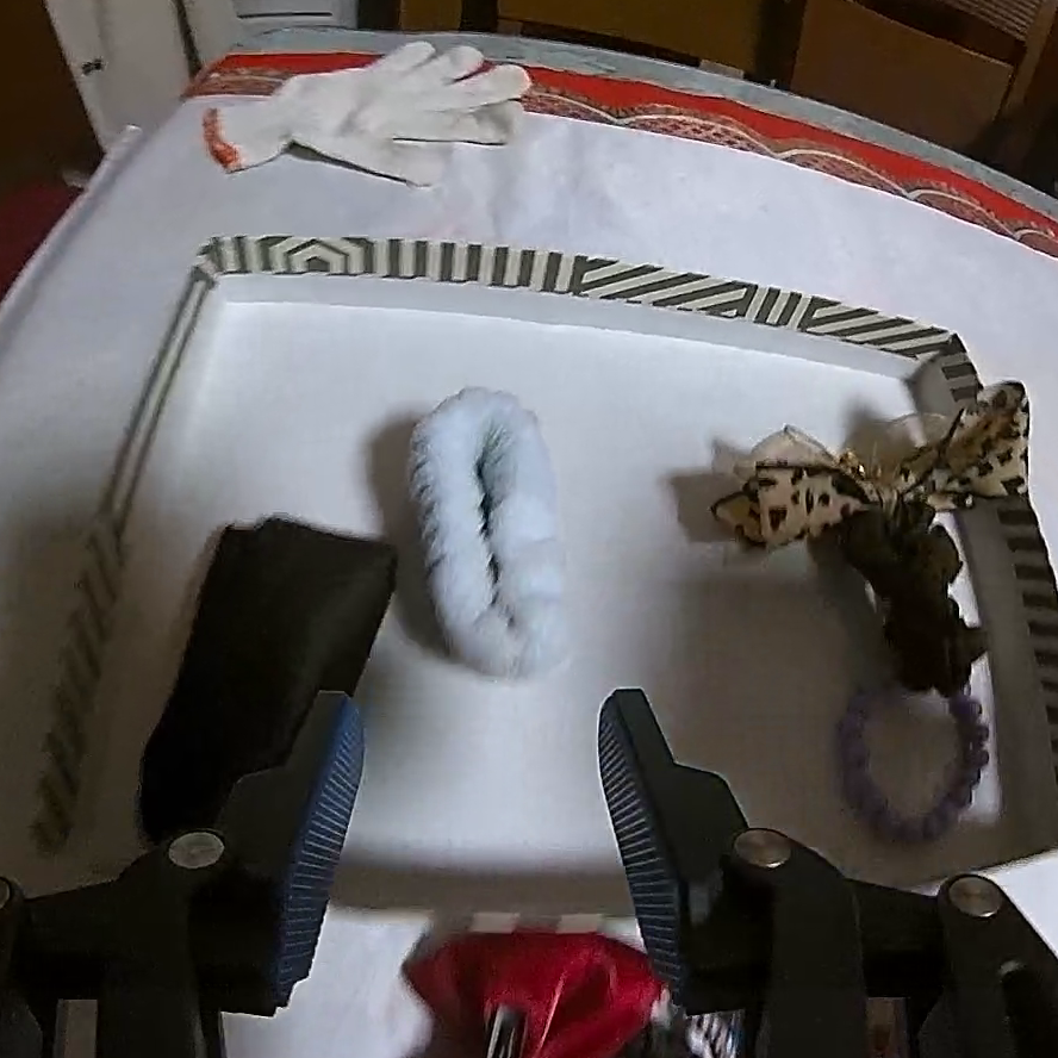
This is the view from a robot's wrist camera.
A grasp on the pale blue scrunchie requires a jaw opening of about 3.8 centimetres.
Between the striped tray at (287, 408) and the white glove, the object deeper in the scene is the white glove.
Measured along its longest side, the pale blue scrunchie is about 8.4 centimetres.
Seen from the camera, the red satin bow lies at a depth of 15.2 centimetres.
